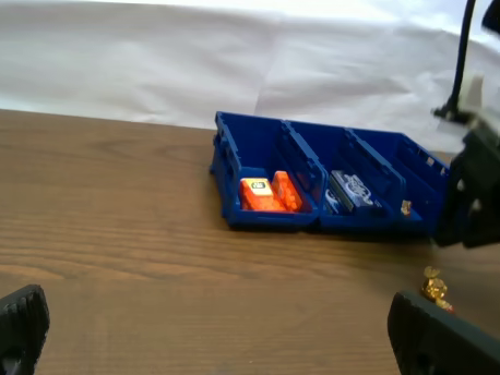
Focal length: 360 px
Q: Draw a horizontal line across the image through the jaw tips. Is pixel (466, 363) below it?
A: yes
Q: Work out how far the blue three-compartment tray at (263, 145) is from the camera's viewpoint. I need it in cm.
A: roughly 51.4 cm
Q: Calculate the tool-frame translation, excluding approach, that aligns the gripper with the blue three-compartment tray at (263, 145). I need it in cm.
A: 4.9 cm right; 11.2 cm down
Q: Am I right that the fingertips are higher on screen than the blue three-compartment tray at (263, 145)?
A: no
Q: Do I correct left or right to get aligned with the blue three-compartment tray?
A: right
